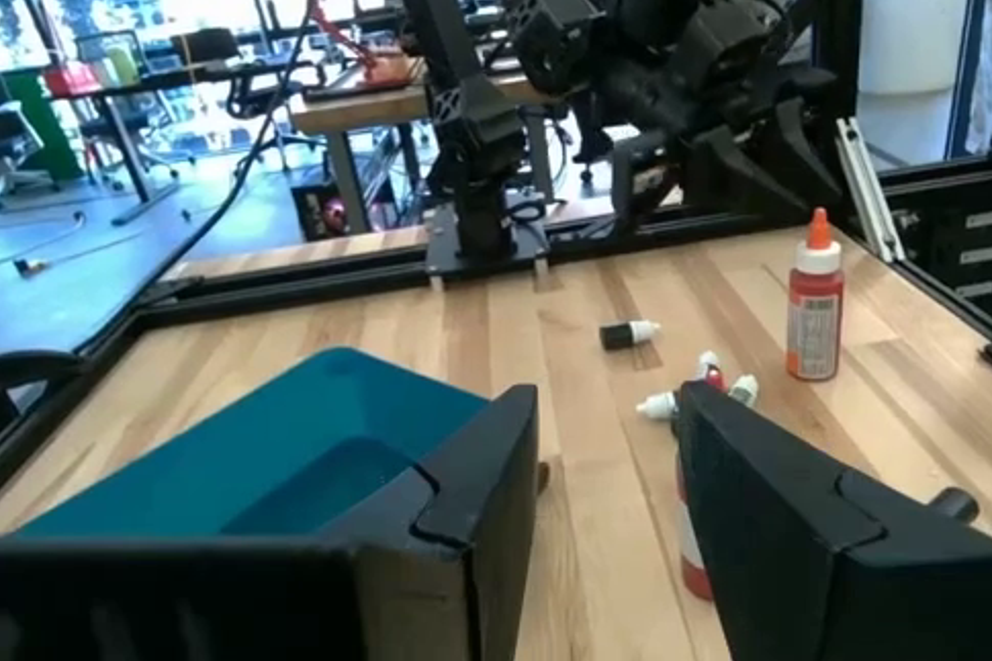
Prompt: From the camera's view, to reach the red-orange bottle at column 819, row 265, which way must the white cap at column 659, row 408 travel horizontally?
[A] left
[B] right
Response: B

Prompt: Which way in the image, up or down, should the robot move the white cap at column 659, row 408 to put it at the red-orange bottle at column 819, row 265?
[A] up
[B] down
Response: A

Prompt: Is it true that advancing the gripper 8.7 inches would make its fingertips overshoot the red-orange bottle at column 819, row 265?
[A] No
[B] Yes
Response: A

